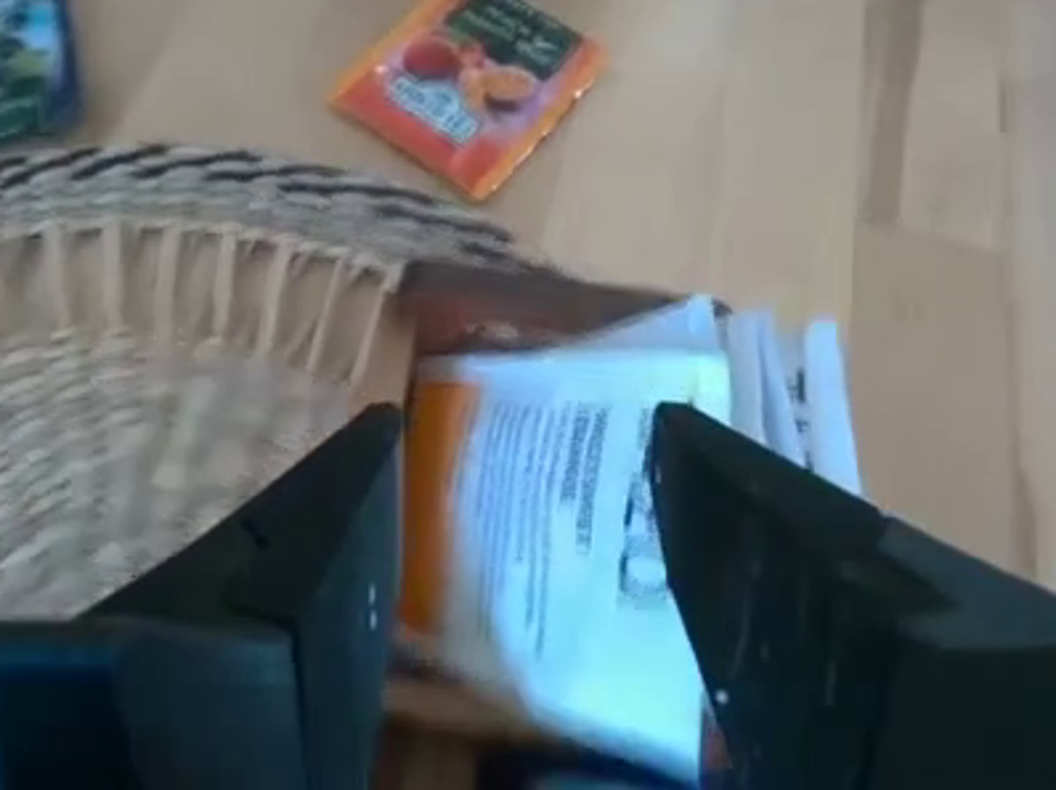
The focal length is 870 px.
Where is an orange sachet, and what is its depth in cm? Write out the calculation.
Location: (465, 86)
Edge pixels: (395, 29), (550, 132)
Size in the image = √((550 − 395)² + (132 − 29)²) = 186 px
Physical size ≈ 6.4 cm
Distance = focal length × physical size / size in the image = 870 × 6.4 / 186 = 29.9 cm
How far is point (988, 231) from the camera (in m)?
0.271
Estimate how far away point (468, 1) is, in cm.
30.1
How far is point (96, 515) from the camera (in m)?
0.216
